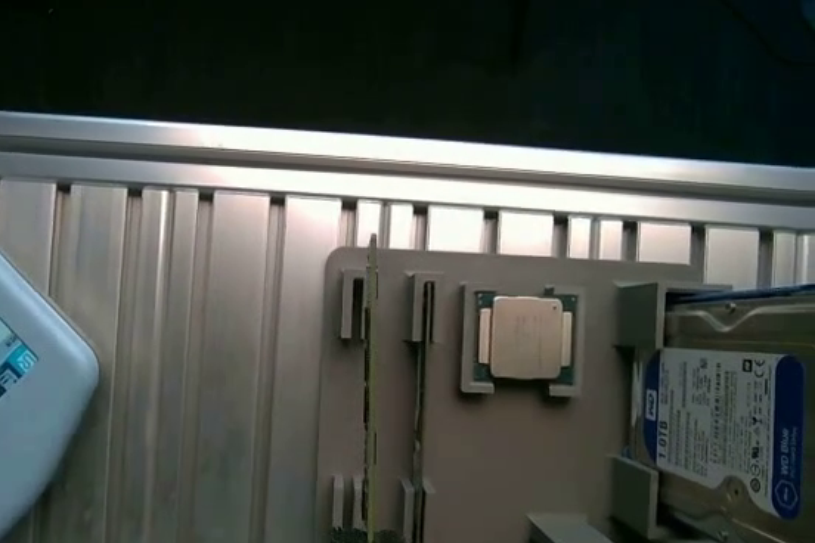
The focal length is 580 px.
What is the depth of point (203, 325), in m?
0.32
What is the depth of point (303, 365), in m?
0.32
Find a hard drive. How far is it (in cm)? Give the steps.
Position in the image: (724, 397)
Edges: (722, 292), (722, 542)
Size in pixels = 542 - 292 = 250 px
True size ≈ 10.5 cm
Distance = focal length * true size / size in pixels = 580 * 10.5 / 250 = 24.4 cm
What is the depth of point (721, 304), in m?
0.25
